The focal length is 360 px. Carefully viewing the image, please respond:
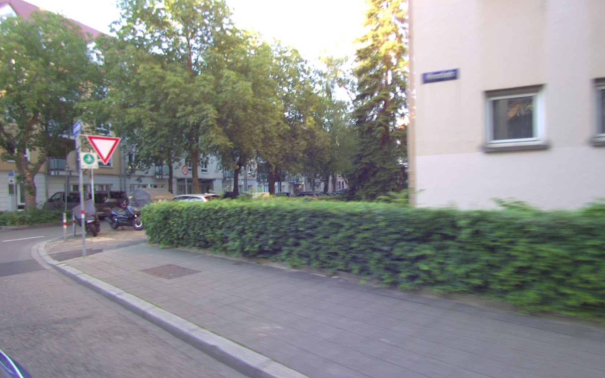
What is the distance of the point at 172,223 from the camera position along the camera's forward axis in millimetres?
9517

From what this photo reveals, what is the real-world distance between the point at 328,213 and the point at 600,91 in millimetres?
4863

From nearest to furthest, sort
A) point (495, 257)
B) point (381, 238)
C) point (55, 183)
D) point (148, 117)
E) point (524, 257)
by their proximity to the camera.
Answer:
1. point (524, 257)
2. point (495, 257)
3. point (381, 238)
4. point (148, 117)
5. point (55, 183)

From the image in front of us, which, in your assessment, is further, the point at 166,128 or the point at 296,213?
the point at 166,128

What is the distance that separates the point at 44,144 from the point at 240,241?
2149 cm

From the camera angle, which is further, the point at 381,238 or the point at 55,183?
the point at 55,183

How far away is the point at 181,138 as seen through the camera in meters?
18.5

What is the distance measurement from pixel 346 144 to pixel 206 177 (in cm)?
2030

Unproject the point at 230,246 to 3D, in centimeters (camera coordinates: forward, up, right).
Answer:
(801, -123, -159)

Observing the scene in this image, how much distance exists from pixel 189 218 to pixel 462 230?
6346 mm

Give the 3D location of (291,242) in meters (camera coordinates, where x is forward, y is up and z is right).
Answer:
(6.62, -0.95, -0.19)

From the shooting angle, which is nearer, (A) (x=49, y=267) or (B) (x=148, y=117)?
(A) (x=49, y=267)

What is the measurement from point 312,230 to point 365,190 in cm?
1939

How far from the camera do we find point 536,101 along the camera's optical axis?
729cm

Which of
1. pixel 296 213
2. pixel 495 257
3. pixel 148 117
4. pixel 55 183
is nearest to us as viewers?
pixel 495 257

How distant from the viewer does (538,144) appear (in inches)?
247

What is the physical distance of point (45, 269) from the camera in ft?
27.3

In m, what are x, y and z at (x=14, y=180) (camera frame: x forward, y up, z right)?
(23.72, 0.54, -18.50)

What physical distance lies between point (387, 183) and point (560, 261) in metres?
20.8

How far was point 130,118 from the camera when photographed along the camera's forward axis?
16.3 m

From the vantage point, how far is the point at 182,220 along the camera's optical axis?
9.19 meters

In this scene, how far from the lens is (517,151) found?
6253 millimetres

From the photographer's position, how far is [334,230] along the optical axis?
19.2 feet
